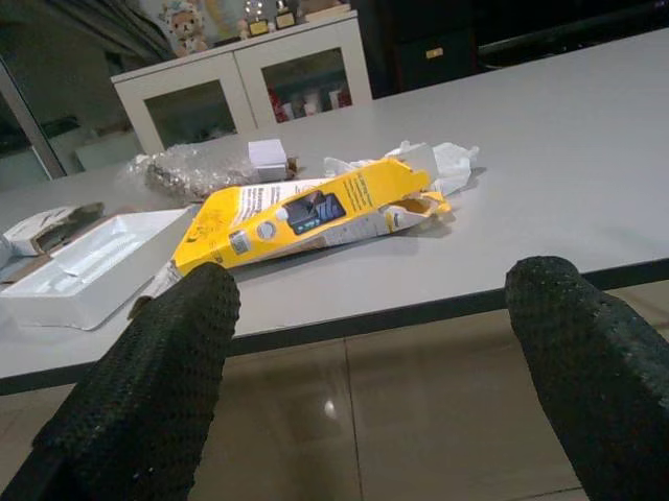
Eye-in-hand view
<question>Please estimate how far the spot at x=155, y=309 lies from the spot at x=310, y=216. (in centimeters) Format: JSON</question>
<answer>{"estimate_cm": 25}</answer>
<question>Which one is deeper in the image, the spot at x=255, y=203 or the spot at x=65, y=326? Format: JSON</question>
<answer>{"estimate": "spot at x=255, y=203"}</answer>
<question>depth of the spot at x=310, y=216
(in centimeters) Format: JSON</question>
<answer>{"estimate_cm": 32}</answer>
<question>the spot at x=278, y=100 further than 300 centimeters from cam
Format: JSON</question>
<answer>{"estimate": false}</answer>
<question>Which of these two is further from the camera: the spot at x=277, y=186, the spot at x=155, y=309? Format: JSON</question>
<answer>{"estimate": "spot at x=277, y=186"}</answer>
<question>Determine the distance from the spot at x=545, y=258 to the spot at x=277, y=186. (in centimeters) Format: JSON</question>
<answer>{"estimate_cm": 33}</answer>
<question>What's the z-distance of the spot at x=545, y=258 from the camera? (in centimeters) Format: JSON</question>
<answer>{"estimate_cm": 9}</answer>
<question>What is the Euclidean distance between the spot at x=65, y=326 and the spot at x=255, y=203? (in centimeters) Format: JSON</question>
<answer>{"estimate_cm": 18}</answer>
